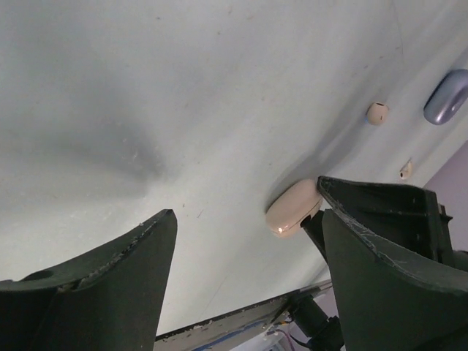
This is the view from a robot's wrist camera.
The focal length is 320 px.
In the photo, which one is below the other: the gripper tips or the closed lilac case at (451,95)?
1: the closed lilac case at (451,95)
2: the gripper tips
2
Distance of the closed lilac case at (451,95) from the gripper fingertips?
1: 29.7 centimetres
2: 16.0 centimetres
1
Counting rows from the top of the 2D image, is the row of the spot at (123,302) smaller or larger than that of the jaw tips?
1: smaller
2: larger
2
